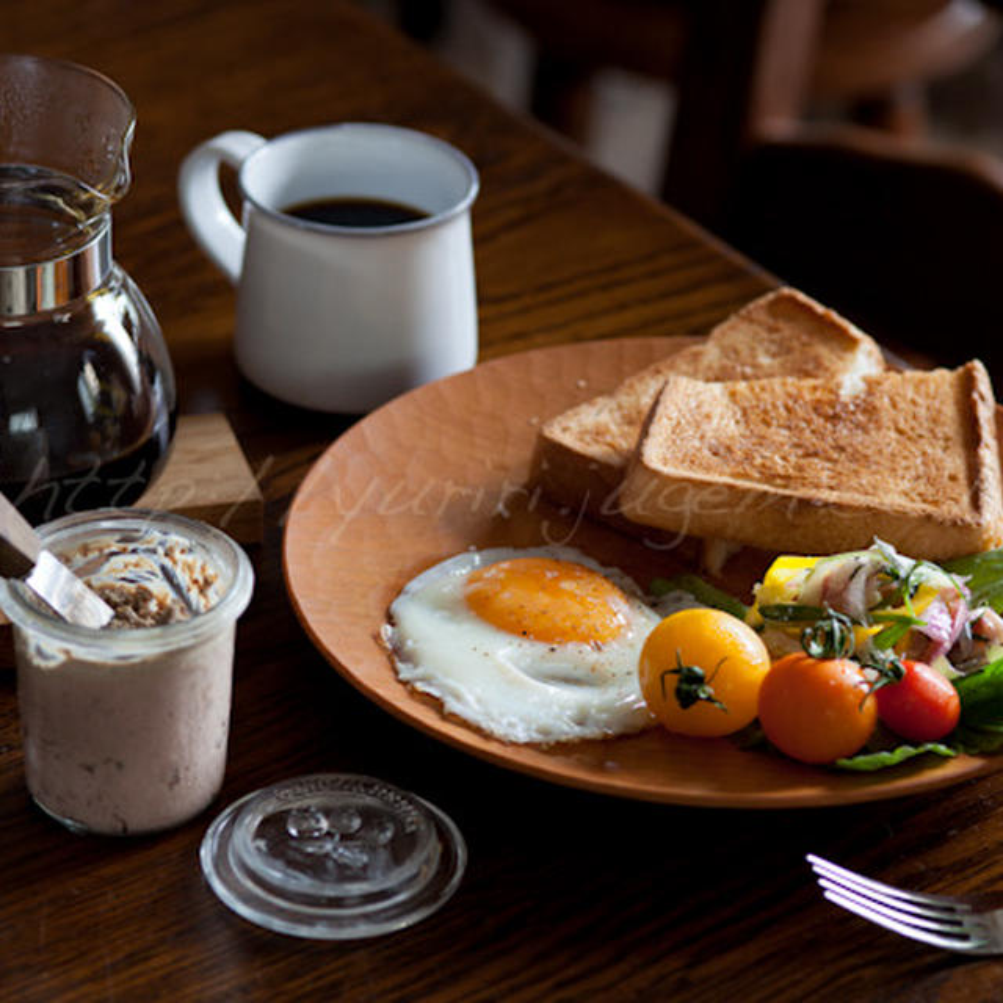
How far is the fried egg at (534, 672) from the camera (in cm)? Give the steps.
Edge pixels: (385, 622), (659, 620)
Real size ≈ 8.0 cm
Size in the image = √((659 - 385)² + (622 - 620)²) = 274 px
Focal length ≈ 2610 px
Distance = focal length × real size / size in the image = 2610 × 8.0 / 274 = 76.2 cm
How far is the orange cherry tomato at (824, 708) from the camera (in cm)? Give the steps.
Edge pixels: (757, 708), (877, 708)
Real size ≈ 3.3 cm
Size in the image = 877 - 757 = 120 px
Distance = focal length × real size / size in the image = 2610 × 3.3 / 120 = 71.8 cm
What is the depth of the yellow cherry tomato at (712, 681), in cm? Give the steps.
Edge pixels: (638, 667), (770, 667)
Real size ≈ 3.7 cm
Size in the image = 770 - 638 = 132 px
Distance = focal length × real size / size in the image = 2610 × 3.7 / 132 = 73.2 cm
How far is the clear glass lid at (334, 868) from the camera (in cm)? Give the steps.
Edge pixels: (198, 856), (468, 856)
Real size ≈ 7.2 cm
Size in the image = 468 - 198 = 270 px
Distance = focal length × real size / size in the image = 2610 × 7.2 / 270 = 69.6 cm
